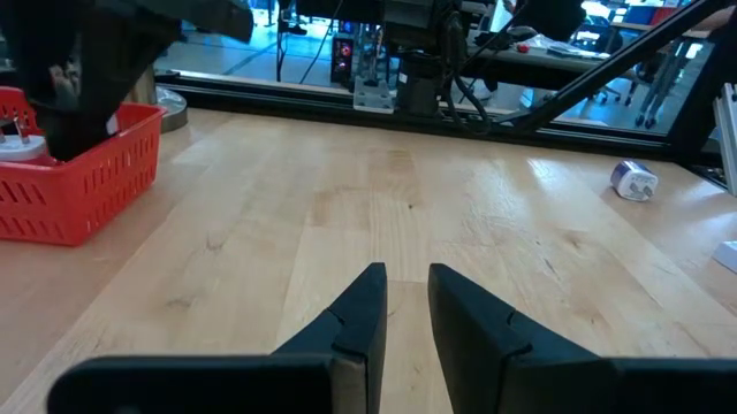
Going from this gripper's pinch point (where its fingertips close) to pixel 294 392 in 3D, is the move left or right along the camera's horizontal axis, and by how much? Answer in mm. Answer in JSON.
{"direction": "left", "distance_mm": 18}

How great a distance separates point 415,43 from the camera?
17.35 inches

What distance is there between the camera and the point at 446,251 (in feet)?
0.853

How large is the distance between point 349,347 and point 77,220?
0.217m

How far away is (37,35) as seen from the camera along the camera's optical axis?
0.203 metres

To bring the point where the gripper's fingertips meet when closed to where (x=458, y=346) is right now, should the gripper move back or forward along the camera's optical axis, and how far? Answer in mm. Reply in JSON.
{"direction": "back", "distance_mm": 30}

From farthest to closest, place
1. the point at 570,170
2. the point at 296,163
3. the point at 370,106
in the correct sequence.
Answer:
the point at 370,106 > the point at 570,170 > the point at 296,163

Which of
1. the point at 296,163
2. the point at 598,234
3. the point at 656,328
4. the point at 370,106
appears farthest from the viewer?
the point at 370,106

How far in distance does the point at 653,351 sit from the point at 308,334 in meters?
0.222

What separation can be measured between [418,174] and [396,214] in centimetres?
8.5

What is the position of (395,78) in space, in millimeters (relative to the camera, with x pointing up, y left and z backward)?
(192, -35, -542)

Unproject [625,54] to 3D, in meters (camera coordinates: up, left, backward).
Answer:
(0.185, -0.301, -0.437)

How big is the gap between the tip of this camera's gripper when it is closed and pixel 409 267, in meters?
0.132

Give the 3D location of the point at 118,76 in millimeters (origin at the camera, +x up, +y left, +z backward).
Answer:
(76, 142, -208)

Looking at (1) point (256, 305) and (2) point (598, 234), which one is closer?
(1) point (256, 305)

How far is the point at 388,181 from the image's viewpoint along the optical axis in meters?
0.345

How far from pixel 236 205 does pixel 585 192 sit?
333 millimetres

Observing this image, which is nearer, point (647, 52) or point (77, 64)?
point (77, 64)

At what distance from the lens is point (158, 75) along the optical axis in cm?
47.9

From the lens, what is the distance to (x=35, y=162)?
0.240 metres

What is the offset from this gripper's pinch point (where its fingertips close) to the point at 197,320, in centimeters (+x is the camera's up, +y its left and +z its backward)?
(-3.5, 9.6, -7.4)

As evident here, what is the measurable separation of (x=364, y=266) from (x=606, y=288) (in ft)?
0.530

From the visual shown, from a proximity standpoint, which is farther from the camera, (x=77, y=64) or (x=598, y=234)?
(x=598, y=234)

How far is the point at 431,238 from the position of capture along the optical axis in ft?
0.892

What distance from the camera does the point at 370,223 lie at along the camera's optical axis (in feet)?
0.915

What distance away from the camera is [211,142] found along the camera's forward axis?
37.1 cm

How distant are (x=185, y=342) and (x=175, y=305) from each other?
0.025 m
